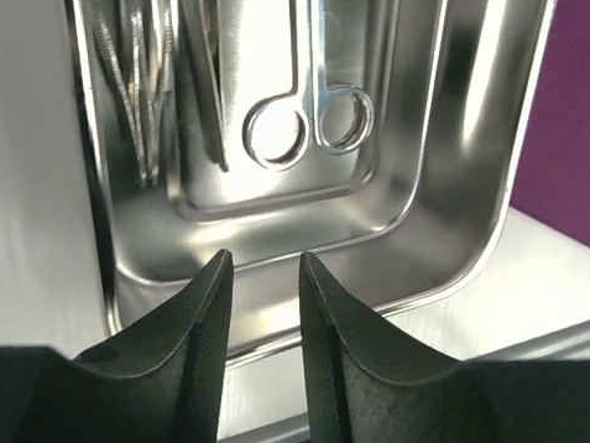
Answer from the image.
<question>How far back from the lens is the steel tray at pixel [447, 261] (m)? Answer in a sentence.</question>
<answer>Its depth is about 0.208 m.</answer>
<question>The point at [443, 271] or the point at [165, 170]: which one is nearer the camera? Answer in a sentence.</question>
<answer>That would be the point at [165, 170].</answer>
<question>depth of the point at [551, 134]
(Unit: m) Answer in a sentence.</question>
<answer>I'd say 0.267 m.</answer>
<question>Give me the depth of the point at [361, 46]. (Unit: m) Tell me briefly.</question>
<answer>0.185 m from the camera.</answer>
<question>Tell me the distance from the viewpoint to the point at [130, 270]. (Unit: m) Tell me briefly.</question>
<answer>Somewhere near 0.176 m.</answer>
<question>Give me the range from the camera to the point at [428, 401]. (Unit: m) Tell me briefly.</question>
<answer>Estimated at 0.043 m.</answer>
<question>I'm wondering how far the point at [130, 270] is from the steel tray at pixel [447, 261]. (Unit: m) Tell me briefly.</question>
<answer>Best guess: 0.129 m.</answer>
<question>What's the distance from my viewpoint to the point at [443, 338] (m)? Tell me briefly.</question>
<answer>About 0.298 m.</answer>
